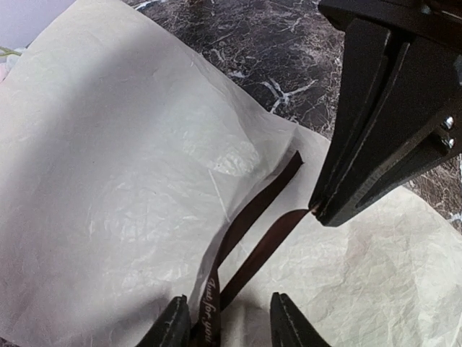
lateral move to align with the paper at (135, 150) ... 5 centimetres to the left
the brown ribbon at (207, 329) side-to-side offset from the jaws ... 1 centimetre to the left
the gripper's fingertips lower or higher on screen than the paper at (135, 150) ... lower
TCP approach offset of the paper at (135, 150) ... 5 centimetres
